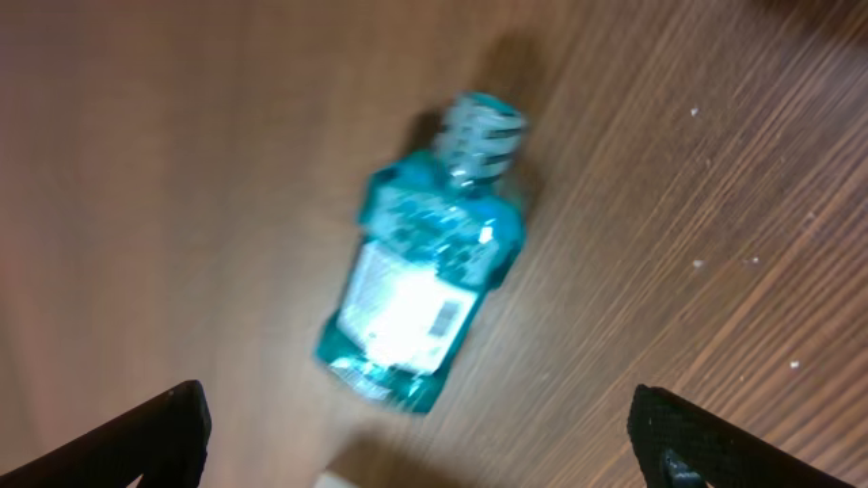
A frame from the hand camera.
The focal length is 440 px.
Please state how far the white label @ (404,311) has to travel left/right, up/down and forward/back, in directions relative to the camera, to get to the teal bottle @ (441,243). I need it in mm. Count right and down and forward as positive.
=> (17, -32, -20)
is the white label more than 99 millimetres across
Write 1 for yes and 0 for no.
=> 0
